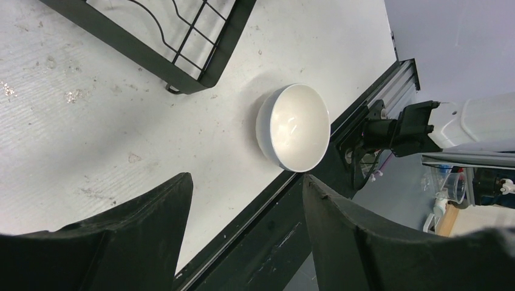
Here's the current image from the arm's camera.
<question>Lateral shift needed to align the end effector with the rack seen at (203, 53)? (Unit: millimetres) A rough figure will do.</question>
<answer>Left: 63mm.</answer>
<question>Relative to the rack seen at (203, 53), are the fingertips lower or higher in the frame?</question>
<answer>Lower.</answer>
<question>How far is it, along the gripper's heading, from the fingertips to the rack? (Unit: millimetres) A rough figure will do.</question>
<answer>Roughly 215mm.</answer>
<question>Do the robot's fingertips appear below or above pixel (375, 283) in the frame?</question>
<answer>Above.</answer>
